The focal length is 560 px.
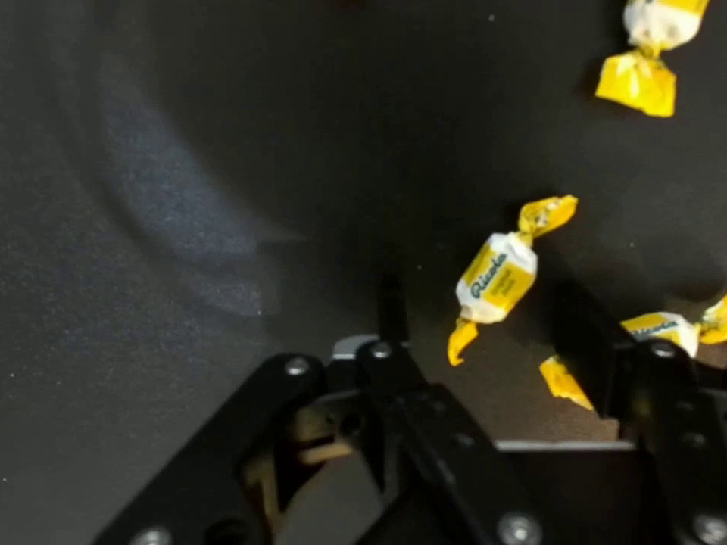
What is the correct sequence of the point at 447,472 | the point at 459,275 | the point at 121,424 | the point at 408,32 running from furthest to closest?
the point at 121,424, the point at 459,275, the point at 408,32, the point at 447,472

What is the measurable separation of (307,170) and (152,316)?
0.067m

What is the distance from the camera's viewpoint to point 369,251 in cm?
16.4

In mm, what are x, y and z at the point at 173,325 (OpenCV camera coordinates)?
(-59, 16, 174)

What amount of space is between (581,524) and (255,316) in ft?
0.380

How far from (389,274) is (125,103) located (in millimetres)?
86

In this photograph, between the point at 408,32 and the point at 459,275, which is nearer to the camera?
the point at 408,32

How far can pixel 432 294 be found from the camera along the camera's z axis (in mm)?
167

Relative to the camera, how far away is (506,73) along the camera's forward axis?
0.146 m

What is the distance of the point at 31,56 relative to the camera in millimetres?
150

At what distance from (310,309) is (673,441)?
108 mm

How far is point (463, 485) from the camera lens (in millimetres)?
76

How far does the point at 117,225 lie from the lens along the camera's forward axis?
0.165 metres

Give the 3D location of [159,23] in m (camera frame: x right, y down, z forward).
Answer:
(-0.052, -0.064, 0.146)

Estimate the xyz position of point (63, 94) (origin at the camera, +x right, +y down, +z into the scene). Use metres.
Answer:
(-0.080, -0.048, 0.153)

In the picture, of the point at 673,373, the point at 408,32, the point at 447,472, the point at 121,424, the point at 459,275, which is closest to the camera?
the point at 447,472

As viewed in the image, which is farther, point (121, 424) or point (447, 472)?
point (121, 424)

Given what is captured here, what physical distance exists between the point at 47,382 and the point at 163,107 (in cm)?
9.8

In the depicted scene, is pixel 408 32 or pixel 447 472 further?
pixel 408 32

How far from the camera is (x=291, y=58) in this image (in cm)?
14.7

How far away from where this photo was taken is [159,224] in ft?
0.538

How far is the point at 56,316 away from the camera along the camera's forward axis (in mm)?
175
